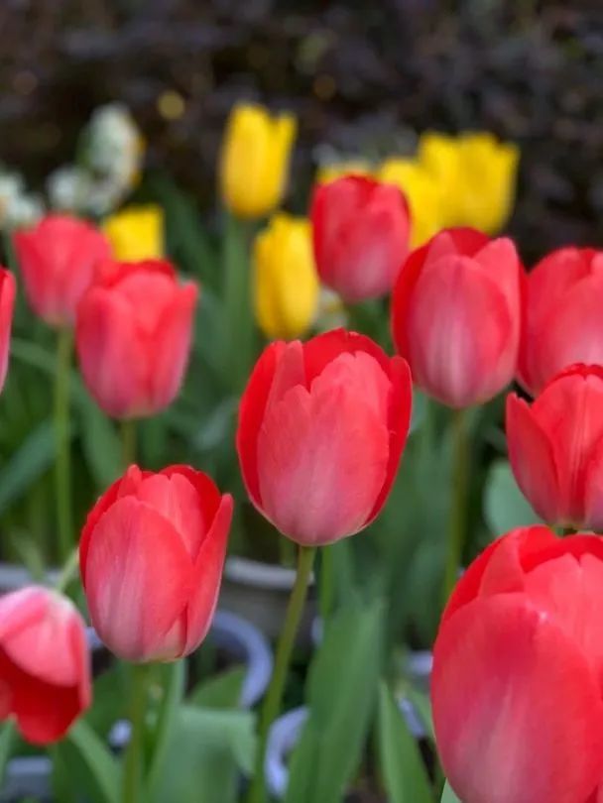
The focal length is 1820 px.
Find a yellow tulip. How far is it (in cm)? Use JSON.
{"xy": [285, 278], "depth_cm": 92.5}
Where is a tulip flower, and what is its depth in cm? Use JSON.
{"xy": [322, 434], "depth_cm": 51.2}
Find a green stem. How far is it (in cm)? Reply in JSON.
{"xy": [62, 442], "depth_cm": 82.7}
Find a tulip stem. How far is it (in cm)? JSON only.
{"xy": [282, 667], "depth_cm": 56.6}
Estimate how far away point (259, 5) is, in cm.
136.6
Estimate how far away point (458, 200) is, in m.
1.073
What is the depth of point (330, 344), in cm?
52.6
